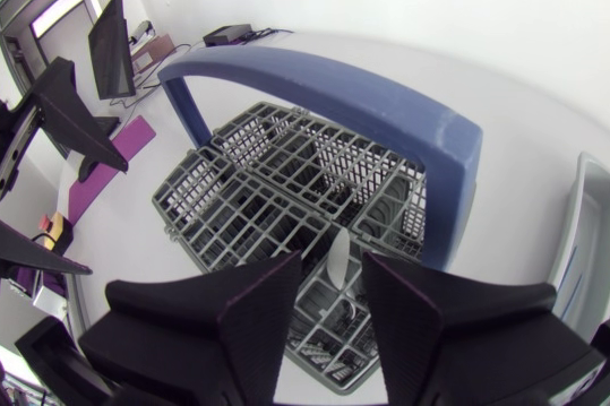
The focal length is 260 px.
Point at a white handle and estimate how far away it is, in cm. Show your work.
Position in the image: (336, 258)
Endpoints: (332, 283), (344, 228)
Apparent size = sqrt((344 - 332)^2 + (283 - 228)^2) = 56 px
True size: about 2.9 cm
Depth = focal length * true size / apparent size = 260 * 2.9 / 56 = 13.5 cm
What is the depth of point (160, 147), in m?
0.461
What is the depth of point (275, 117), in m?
0.227
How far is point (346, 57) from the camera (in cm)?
55.8
